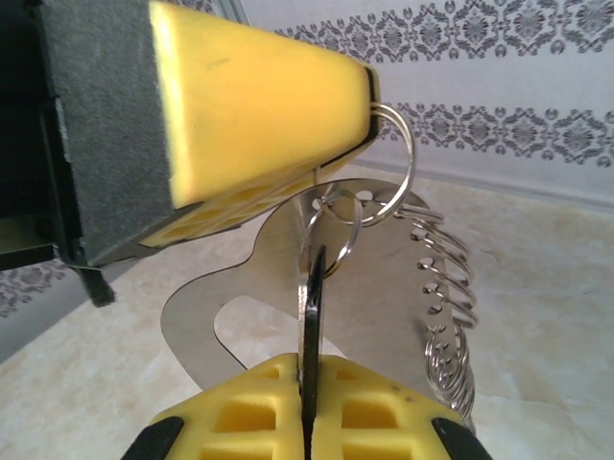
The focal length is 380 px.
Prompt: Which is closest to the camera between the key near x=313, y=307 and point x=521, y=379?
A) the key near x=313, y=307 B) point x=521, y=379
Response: A) the key near x=313, y=307

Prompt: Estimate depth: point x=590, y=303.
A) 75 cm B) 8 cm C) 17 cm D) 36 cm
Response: D) 36 cm

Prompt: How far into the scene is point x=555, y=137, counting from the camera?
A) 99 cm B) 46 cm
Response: B) 46 cm

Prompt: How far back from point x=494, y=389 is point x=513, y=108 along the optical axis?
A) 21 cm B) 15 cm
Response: B) 15 cm

